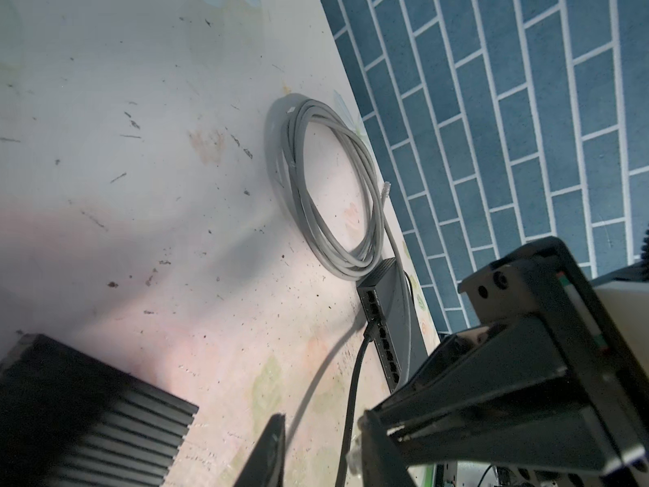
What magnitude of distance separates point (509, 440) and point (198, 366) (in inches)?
5.88

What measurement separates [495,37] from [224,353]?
0.491m

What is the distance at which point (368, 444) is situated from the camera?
7.3cm

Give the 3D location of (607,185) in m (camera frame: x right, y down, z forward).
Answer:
(0.404, -0.076, 0.404)

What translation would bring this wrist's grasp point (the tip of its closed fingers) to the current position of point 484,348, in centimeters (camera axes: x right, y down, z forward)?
(6.4, -2.0, 1.3)

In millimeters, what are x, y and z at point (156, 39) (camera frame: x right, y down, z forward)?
(-106, -119, 179)

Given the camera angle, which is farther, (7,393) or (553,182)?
(553,182)

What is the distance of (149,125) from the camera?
162 mm

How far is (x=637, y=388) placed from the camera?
3.61 inches

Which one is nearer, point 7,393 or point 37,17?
point 7,393

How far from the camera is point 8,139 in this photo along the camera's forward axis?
113 mm

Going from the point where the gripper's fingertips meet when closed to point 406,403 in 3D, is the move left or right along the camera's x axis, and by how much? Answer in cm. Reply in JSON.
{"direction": "right", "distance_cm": 3.4}

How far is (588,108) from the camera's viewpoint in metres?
0.382

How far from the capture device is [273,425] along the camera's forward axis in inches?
3.24

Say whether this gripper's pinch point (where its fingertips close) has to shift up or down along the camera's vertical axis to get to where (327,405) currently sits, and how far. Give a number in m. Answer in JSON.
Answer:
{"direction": "down", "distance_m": 0.076}

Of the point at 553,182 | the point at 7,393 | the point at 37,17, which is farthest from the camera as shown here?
the point at 553,182

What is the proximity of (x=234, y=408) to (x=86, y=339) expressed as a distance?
0.088 m

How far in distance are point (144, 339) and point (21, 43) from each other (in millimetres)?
135

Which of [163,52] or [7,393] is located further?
[163,52]

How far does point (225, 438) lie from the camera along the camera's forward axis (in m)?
0.154

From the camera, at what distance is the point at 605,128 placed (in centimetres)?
38.3

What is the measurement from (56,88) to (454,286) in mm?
608

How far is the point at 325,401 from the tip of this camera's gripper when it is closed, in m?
0.160

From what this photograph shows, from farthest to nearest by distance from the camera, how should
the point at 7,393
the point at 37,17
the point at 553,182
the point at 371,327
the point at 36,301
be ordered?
the point at 553,182 → the point at 371,327 → the point at 37,17 → the point at 36,301 → the point at 7,393

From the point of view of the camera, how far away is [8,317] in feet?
0.326

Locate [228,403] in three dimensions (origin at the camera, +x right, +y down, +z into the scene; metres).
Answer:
(-0.059, 0.093, 0.161)

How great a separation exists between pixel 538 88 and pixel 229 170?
436 mm
